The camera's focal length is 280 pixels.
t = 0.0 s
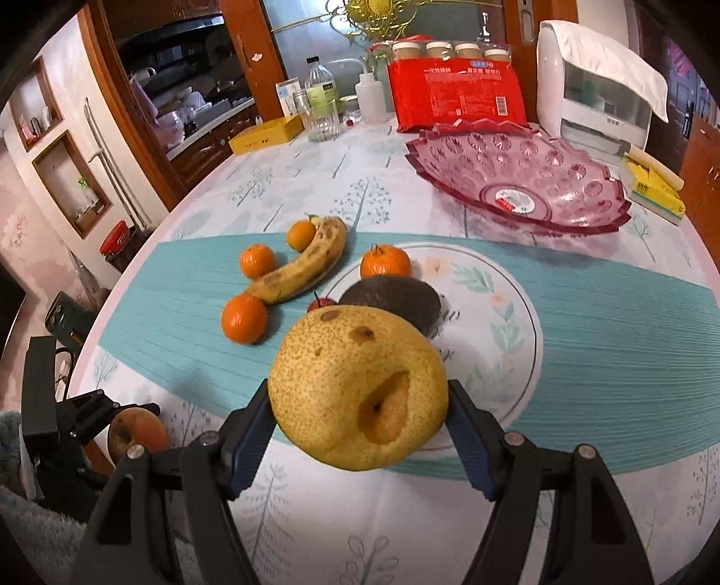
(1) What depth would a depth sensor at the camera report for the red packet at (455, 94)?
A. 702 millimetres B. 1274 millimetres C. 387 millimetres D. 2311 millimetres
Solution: C.
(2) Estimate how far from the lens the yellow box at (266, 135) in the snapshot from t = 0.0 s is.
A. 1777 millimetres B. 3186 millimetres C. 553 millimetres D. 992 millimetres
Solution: C.
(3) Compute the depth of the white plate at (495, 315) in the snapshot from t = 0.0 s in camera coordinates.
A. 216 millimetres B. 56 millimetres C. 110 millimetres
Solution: A.
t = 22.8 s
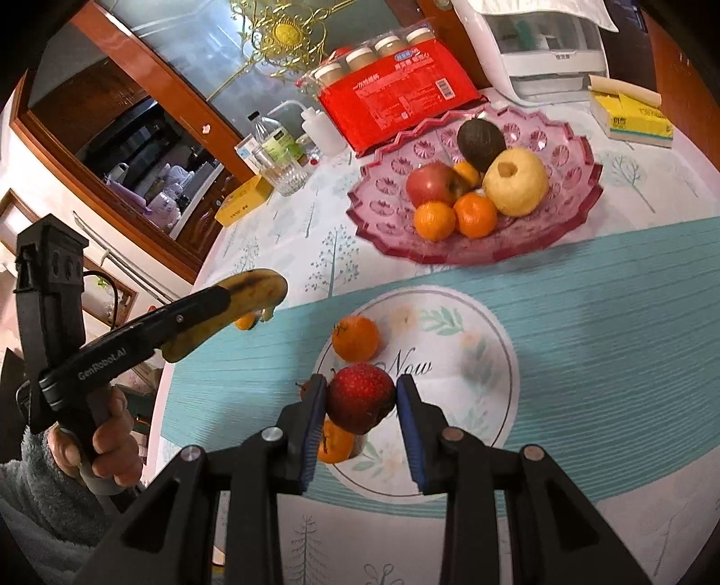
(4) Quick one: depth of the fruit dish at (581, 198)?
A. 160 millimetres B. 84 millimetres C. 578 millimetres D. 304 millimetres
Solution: A.
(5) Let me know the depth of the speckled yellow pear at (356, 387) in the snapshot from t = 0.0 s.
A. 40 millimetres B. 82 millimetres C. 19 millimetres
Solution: B.
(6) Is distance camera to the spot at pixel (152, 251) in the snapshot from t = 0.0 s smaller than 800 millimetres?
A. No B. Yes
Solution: B.
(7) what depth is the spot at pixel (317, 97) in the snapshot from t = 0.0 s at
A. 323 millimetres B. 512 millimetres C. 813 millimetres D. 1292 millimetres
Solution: B.
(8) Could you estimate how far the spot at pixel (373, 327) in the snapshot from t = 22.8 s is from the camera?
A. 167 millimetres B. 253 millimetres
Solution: B.
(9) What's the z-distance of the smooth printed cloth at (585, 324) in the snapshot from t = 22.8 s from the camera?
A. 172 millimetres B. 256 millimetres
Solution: A.
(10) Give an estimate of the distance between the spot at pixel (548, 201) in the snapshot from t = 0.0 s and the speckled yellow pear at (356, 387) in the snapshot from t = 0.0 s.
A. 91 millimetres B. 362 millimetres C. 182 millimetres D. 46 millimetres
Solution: B.
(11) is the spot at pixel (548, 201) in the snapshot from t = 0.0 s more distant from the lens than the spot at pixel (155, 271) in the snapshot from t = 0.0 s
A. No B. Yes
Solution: A.
